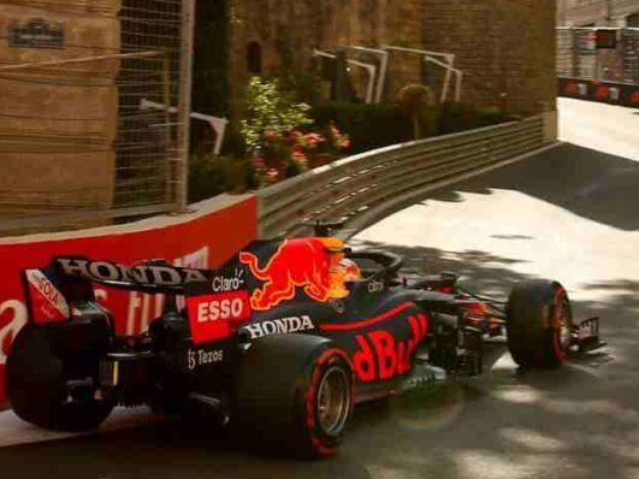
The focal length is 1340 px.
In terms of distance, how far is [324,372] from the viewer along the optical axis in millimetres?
6153

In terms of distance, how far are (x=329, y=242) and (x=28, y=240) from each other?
1713mm

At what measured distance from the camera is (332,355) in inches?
244

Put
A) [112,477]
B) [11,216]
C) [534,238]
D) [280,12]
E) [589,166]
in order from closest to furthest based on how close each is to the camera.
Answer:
1. [112,477]
2. [11,216]
3. [534,238]
4. [589,166]
5. [280,12]

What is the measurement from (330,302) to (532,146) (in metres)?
32.2

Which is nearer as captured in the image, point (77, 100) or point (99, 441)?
point (99, 441)

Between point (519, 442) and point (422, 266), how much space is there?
892 cm

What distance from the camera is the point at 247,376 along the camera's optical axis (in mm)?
6084

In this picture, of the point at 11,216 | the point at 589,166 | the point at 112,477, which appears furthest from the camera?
the point at 589,166

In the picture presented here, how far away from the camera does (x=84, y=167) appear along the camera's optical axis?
8250 millimetres

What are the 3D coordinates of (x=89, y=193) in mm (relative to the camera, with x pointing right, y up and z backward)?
(-1444, 292, -8424)

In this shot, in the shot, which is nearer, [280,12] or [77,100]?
[77,100]

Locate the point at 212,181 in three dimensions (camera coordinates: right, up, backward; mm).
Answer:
(-1250, 683, -15623)

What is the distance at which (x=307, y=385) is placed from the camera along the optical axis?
5.97m

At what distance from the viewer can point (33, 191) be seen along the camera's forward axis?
8107 millimetres

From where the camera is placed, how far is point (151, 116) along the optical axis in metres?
8.82

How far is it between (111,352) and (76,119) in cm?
228

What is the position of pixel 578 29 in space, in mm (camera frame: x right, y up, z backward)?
(10672, 8649, -54612)

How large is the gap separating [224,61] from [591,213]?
6767mm

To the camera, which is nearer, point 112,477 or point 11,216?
point 112,477

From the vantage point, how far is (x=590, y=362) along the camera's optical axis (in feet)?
28.6

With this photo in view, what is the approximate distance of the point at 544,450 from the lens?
6.30m

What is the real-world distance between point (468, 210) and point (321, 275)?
55.3 feet
